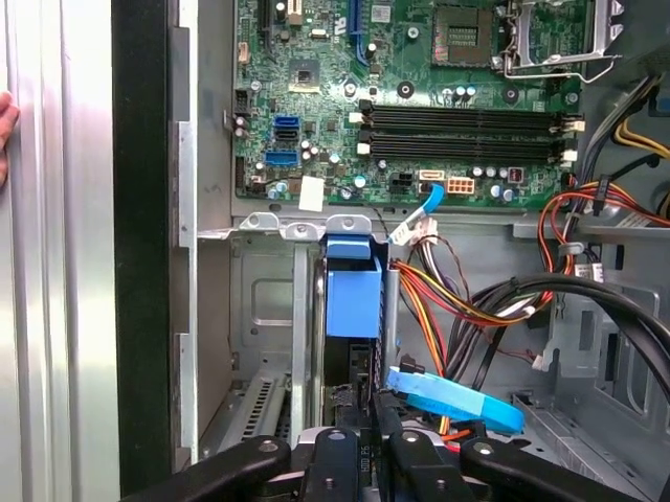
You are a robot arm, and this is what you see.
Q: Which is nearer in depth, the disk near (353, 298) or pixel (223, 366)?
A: the disk near (353, 298)
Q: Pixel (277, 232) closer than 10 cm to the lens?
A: no
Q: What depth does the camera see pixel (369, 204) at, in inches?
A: 12.0 in
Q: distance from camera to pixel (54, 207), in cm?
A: 31.7 cm
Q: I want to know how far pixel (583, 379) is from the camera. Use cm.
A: 28.1 cm
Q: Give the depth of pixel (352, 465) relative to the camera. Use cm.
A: 9.6 cm
